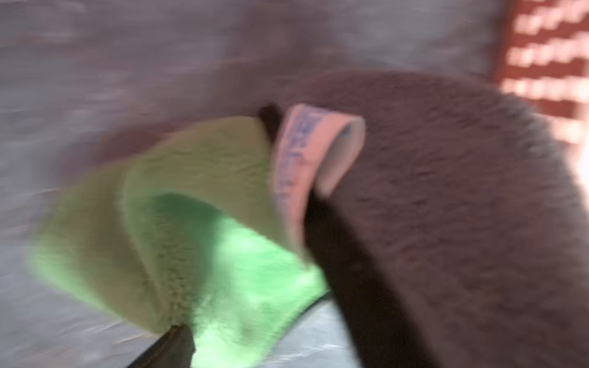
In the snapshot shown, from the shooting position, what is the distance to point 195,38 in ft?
0.565

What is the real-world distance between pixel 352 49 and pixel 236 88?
0.228 ft

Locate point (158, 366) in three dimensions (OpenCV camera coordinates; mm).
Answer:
(-34, 44, 86)

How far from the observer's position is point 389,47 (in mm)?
163

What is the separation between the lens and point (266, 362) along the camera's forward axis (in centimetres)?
23.1

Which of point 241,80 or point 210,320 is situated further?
point 241,80

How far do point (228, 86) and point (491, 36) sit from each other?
154 mm

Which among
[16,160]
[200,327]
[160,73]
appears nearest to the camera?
[200,327]

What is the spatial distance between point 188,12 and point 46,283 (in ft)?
0.609

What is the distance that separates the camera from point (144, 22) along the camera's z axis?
0.565 ft

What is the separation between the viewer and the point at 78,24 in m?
0.176

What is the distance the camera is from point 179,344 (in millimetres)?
95

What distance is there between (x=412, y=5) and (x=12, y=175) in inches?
9.83

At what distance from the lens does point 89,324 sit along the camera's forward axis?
231 millimetres

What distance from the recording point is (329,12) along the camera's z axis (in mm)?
162

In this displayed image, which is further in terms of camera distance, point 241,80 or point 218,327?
point 241,80

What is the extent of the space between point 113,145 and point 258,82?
0.092 meters

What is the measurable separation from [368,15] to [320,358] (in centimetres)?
22.0

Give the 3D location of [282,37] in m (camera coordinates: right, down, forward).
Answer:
(-0.006, -0.077, 0.168)

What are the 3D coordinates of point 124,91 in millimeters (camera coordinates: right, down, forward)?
(-94, -50, 184)

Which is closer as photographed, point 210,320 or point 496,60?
point 210,320

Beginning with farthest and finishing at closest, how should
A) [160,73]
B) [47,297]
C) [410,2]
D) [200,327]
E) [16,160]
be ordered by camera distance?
1. [47,297]
2. [16,160]
3. [160,73]
4. [410,2]
5. [200,327]

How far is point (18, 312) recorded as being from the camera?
23.1 cm
